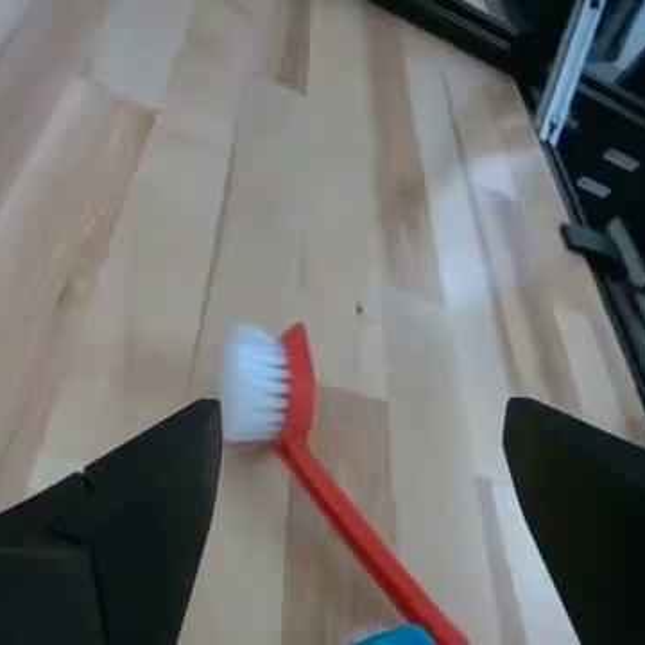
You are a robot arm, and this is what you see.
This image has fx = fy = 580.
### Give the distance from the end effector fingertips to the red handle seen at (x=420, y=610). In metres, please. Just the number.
0.114

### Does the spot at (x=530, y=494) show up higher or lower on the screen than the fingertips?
lower

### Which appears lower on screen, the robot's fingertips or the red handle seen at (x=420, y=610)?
the red handle seen at (x=420, y=610)

